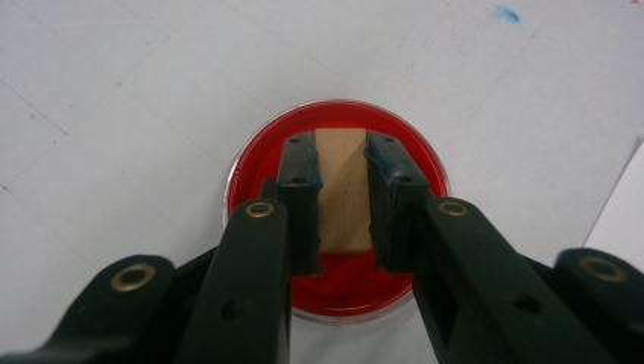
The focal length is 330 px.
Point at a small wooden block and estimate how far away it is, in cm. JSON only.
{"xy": [344, 188], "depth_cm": 9.9}
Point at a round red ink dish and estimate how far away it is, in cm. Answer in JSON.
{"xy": [334, 296], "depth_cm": 10.6}
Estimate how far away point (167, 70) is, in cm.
14.5
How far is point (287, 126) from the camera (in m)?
0.121
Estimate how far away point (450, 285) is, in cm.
6.4
